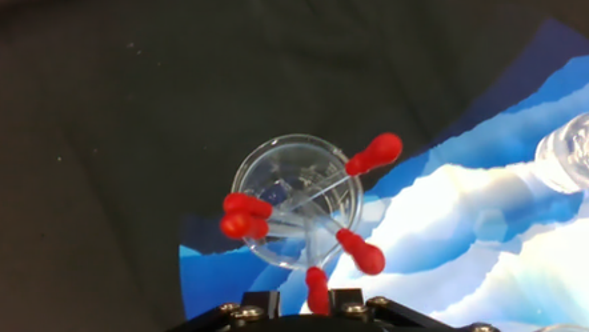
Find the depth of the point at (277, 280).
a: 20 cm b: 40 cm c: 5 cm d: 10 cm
b: 40 cm
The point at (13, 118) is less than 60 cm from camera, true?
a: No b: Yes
b: Yes
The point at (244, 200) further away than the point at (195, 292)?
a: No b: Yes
a: No
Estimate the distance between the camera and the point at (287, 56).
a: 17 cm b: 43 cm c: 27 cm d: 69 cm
b: 43 cm
